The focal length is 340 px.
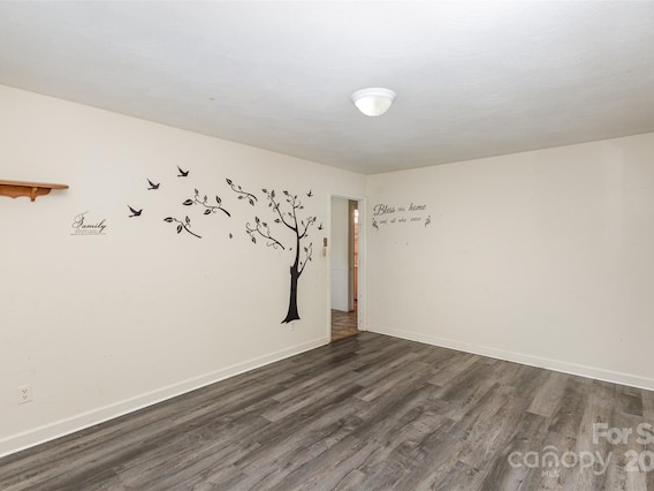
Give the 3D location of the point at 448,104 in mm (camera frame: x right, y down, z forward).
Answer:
(924, -1066, 2501)

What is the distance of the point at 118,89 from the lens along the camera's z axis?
2.41 m

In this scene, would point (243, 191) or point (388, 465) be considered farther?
point (243, 191)

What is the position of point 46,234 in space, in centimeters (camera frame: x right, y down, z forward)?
(-202, -8, 254)

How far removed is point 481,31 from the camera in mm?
1618

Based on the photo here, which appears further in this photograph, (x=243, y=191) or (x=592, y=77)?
(x=243, y=191)

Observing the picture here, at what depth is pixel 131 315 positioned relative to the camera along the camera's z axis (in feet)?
9.73

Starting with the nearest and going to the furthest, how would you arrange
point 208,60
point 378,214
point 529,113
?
point 208,60 → point 529,113 → point 378,214

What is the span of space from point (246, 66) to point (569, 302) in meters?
3.84

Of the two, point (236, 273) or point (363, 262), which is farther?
point (363, 262)

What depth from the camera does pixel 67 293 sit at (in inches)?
104

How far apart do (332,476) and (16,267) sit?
99.8 inches

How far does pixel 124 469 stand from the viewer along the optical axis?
2206 mm

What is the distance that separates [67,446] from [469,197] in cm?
456

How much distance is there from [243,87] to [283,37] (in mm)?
679

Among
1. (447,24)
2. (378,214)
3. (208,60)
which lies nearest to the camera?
(447,24)

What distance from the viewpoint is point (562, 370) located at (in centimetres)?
356

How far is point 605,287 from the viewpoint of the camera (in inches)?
131

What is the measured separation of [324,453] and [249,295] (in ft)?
6.36

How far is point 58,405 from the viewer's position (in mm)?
2594

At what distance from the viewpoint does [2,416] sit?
2383mm

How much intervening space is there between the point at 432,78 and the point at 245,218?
239cm

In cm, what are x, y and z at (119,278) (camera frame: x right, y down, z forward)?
(-172, 27, 289)
